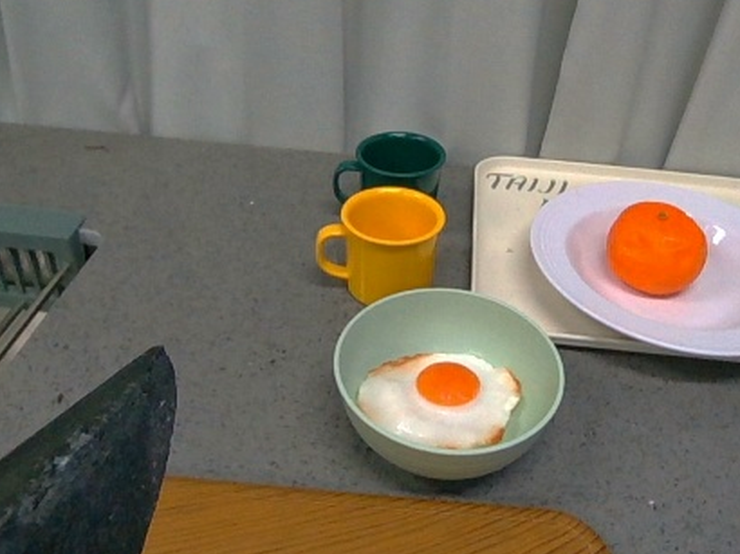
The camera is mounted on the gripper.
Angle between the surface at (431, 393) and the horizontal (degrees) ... 1
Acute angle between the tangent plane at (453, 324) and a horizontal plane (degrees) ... 66
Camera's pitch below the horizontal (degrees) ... 36
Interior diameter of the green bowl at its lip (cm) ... 12.7
